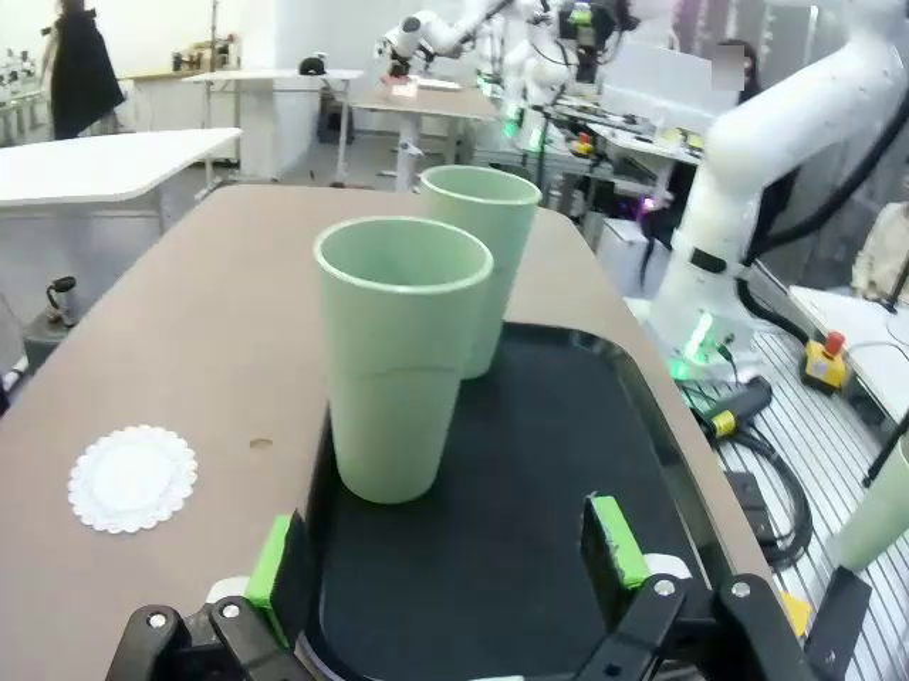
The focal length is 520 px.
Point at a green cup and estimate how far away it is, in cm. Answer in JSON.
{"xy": [399, 414], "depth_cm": 25.8}
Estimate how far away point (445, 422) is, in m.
0.284
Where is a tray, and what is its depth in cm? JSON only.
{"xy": [459, 582], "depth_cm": 27.0}
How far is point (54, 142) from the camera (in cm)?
116.3
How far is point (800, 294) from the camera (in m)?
0.926
